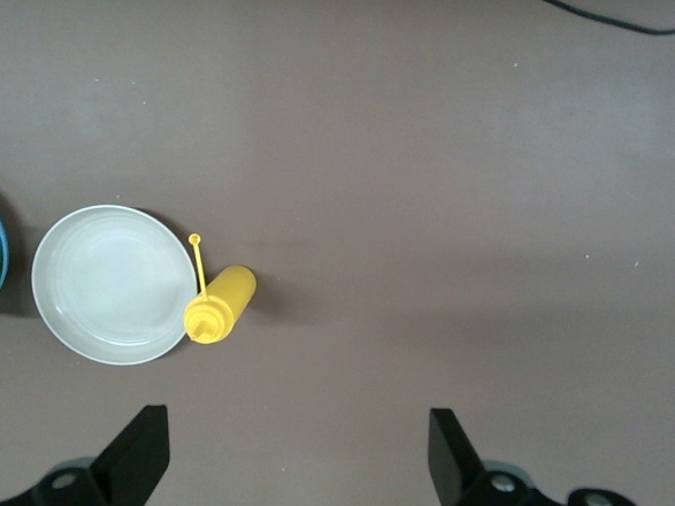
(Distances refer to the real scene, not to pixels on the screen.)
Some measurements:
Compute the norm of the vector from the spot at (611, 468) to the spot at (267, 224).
The spot at (611, 468) and the spot at (267, 224) are 0.576 m apart.

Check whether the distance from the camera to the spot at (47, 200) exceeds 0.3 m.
yes

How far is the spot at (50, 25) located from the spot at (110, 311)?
The spot at (50, 25) and the spot at (110, 311) are 0.336 m apart.

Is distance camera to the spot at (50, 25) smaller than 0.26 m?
no

